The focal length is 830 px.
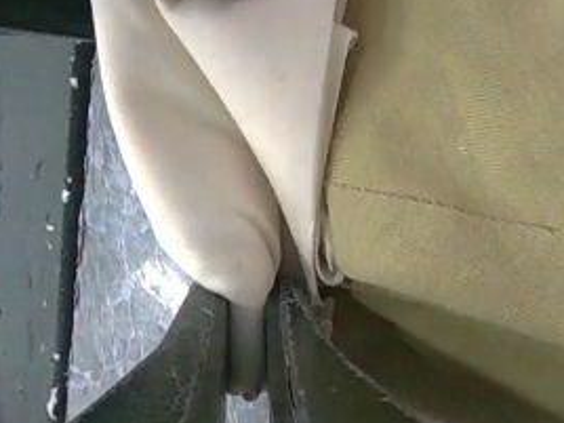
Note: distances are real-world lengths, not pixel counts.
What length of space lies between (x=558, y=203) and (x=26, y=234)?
17.8cm

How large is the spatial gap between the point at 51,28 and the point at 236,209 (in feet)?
0.174

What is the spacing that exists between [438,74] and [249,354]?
5.2cm

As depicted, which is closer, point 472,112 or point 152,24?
point 472,112

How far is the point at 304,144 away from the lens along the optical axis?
0.402 feet

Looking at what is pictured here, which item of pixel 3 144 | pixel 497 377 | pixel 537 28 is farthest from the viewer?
pixel 3 144

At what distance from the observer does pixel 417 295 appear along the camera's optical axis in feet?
0.389

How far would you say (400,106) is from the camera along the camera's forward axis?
0.381 ft

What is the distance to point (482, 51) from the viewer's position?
10.6 centimetres

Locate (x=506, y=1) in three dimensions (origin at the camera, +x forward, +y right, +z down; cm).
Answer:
(10.3, 2.8, -2.6)

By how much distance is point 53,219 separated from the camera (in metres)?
0.227

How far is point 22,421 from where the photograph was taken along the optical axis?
0.271m

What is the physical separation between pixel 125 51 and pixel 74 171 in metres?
0.091

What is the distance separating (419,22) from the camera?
0.113 metres

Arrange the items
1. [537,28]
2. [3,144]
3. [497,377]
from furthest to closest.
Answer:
1. [3,144]
2. [497,377]
3. [537,28]

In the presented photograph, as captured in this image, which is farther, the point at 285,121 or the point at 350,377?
the point at 285,121

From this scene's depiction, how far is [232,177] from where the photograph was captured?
13.0 cm

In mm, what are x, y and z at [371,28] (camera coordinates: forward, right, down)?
(118, 13, -26)

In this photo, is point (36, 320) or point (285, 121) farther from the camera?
point (36, 320)

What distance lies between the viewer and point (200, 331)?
119mm

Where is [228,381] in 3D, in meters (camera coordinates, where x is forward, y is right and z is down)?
(0.132, -0.009, 0.027)

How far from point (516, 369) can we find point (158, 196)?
0.060m
